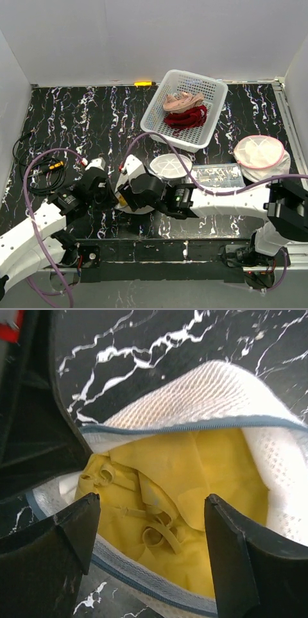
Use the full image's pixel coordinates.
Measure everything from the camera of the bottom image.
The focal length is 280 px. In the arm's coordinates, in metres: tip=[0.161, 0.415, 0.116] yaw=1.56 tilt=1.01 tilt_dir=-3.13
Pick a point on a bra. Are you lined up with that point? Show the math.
Bra: at (194, 470)
Spot straight below the gripper: (154, 500)
Offset right in the picture ≈ 0.028 m
Offset up in the picture ≈ 0.020 m
Picture right, in the arm's axes = (cos(yaw), sin(yaw)) = (cos(1.56), sin(1.56)) = (0.011, 1.000)
Picture up, in the arm's axes = (-sin(yaw), cos(yaw)) = (-1.000, 0.011)
Move = offset right × picture right + offset up × picture up = 0.028 × (0.011, 1.000) + 0.020 × (-1.000, 0.011) = (-0.020, 0.028) m
New position = tip + move = (0.161, 0.415) + (-0.020, 0.028) = (0.141, 0.443) m
Length of the move = √((-0.020)² + 0.028²) = 0.034 m
Lined up (within 0.02 m)? 0.034 ≥ 0.02, so no
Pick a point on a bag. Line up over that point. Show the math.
Bag: at (207, 394)
Spot straight below the gripper: (154, 500)
Offset right in the picture ≈ 0.035 m
Offset up in the picture ≈ 0.067 m
Picture right, in the arm's axes = (cos(yaw), sin(yaw)) = (cos(1.56), sin(1.56)) = (0.011, 1.000)
Picture up, in the arm's axes = (-sin(yaw), cos(yaw)) = (-1.000, 0.011)
Move = offset right × picture right + offset up × picture up = 0.035 × (0.011, 1.000) + 0.067 × (-1.000, 0.011) = (-0.067, 0.036) m
New position = tip + move = (0.161, 0.415) + (-0.067, 0.036) = (0.094, 0.451) m
Length of the move = √((-0.067)² + 0.036²) = 0.076 m
Lined up before moving (within 0.02 m)? 0.076 ≥ 0.02, so no
